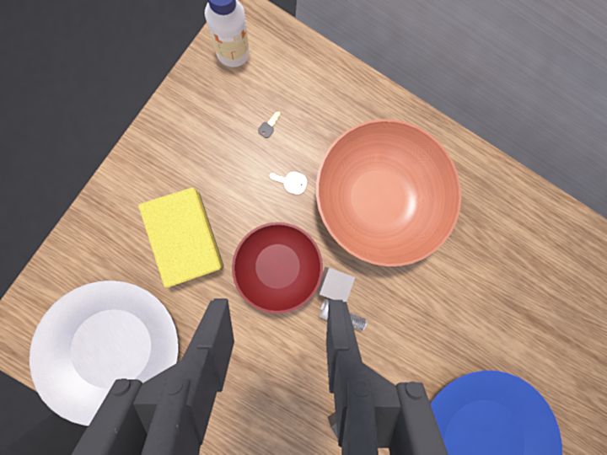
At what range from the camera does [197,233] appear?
14.19 inches

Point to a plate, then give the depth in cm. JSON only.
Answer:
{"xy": [99, 345], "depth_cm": 36.1}

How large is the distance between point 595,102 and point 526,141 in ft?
0.515

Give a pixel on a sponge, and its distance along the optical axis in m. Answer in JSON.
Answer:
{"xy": [180, 237], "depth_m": 0.358}

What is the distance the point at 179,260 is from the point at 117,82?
3.806ft

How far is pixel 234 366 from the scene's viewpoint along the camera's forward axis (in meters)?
0.377

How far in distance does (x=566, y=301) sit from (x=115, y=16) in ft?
5.358

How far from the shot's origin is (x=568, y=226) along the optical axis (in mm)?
435

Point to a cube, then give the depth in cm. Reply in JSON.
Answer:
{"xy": [335, 284], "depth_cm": 36.4}

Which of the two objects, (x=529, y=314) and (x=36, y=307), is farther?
(x=529, y=314)

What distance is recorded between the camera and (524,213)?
0.430 meters

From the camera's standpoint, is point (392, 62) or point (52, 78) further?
point (52, 78)

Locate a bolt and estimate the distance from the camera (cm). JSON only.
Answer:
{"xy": [356, 319], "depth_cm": 37.8}

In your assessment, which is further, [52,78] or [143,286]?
[52,78]

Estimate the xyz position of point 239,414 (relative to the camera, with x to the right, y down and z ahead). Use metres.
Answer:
(-0.078, 0.229, 0.372)

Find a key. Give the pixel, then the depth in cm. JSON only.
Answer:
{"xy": [292, 182], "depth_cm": 40.1}

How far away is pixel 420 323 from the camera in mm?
402

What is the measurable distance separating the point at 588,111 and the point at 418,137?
396 millimetres

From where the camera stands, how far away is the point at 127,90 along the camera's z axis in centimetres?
117.2

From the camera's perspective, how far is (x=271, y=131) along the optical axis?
0.405 metres

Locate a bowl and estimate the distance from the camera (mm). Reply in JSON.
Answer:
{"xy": [276, 267], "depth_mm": 388}

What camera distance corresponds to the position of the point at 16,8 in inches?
45.76

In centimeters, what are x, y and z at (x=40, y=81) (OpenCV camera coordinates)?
(-98.9, -54.9, 114.5)
